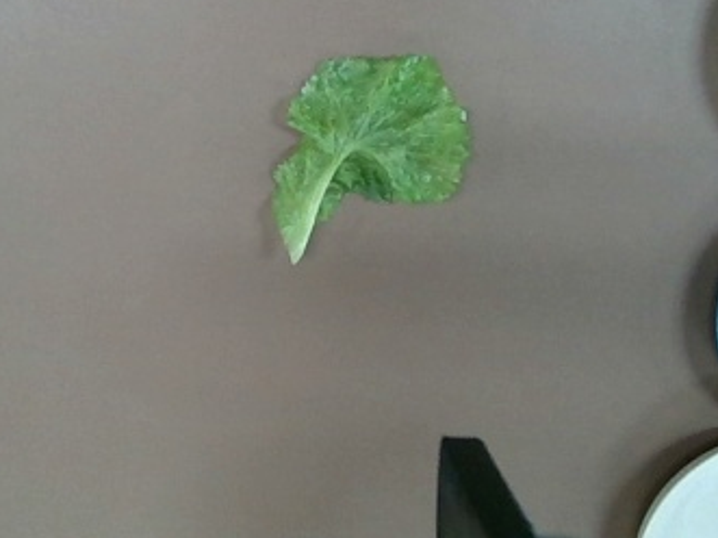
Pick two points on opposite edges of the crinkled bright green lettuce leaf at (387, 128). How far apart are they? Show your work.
Real size ~ 14.2 cm
Endpoints: (274, 177), (454, 101)
Size in the image = sqrt((454 - 274)**2 + (177 - 101)**2) = 195 px
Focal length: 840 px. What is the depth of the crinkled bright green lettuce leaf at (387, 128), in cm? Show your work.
Distance from the camera = focal length * real size / size in the image = 840 * 14.2 / 195 = 61.2 cm
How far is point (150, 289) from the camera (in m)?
0.634
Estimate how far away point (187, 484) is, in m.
0.660
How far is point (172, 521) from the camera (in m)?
0.664
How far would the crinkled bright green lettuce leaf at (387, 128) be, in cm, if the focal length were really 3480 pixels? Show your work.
Distance from the camera = focal length * real size / size in the image = 3480 * 14.2 / 195 = 253.4 cm
